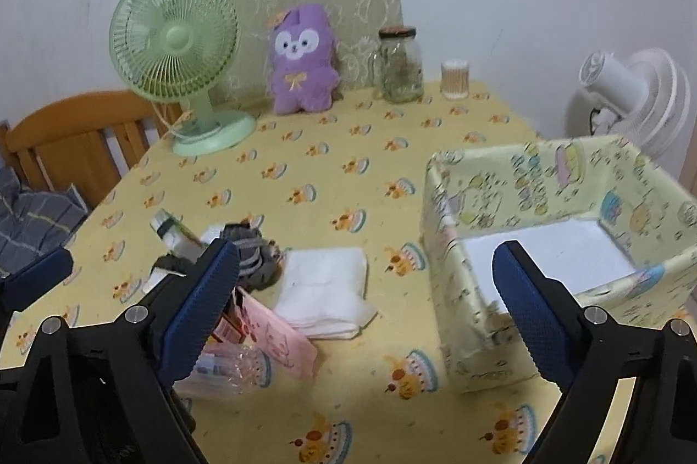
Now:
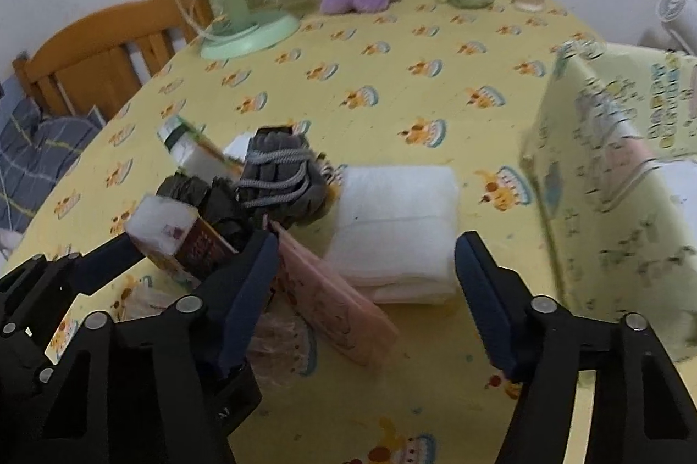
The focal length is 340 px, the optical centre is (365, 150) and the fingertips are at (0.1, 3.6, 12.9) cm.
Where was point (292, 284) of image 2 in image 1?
[253, 327]
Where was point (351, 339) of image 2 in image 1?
[291, 360]
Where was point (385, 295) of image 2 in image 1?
[313, 332]
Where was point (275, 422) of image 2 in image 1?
[243, 418]
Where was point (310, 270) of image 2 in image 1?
[262, 315]
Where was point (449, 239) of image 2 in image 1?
[355, 295]
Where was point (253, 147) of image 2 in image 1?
[222, 237]
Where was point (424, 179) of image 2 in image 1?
[340, 257]
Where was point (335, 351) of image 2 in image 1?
[282, 370]
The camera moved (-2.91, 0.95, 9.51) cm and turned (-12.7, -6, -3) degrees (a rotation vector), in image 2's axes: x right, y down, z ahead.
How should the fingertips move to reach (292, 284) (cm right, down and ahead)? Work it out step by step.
In image 1: (253, 327)
Lens distortion: too large to triangulate
Depth ≈ 15.8 cm
Right of the camera ≈ -3.7 cm
Down from the camera ≈ 6.7 cm
Offset = (right, down, depth) − fingertips = (-3.7, 6.7, 15.8) − (0.1, 3.6, 12.9) = (-3.8, 3.1, 2.9) cm
Would closing now pinch that exact spot? no
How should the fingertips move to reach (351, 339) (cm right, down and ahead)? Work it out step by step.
In image 1: (291, 360)
Lens distortion: too large to triangulate
Depth ≈ 13.7 cm
Right of the camera ≈ -0.7 cm
Down from the camera ≈ 8.6 cm
Offset = (right, down, depth) − fingertips = (-0.7, 8.6, 13.7) − (0.1, 3.6, 12.9) = (-0.8, 5.0, 0.8) cm
Would closing now pinch that exact spot? no
